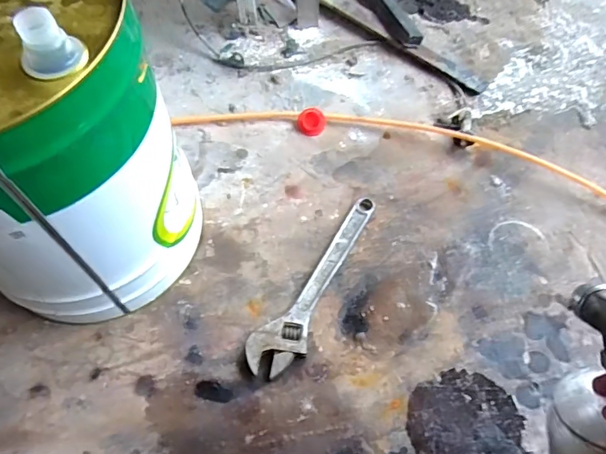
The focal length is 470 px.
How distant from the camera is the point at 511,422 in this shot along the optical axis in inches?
21.48

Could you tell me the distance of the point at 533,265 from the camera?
642mm

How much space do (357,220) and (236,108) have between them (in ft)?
0.908

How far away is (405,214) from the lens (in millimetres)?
678

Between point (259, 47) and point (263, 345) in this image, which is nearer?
point (263, 345)

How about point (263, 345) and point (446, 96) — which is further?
point (446, 96)

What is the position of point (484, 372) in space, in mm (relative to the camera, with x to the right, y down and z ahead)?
(220, 177, 573)

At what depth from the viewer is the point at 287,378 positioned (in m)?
0.565

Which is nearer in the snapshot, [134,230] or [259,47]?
[134,230]

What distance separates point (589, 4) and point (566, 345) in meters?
0.700

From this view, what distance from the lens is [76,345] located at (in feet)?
1.891

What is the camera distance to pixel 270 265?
638 millimetres

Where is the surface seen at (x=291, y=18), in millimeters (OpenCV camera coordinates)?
(-21, -376, 849)

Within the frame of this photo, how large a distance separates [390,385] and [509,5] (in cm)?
76.4

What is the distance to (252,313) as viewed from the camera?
60.5cm

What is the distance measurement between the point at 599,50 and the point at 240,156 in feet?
2.256

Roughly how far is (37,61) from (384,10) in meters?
0.669

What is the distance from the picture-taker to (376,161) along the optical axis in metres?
0.728

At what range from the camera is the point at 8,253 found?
16.85 inches

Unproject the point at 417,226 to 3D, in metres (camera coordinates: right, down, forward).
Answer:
(0.163, 0.000, 0.670)

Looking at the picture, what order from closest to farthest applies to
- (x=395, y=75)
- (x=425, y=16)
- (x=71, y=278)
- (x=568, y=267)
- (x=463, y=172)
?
(x=71, y=278)
(x=568, y=267)
(x=463, y=172)
(x=395, y=75)
(x=425, y=16)

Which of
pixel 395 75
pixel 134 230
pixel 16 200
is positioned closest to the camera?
pixel 16 200

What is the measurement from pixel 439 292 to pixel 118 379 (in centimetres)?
41.5
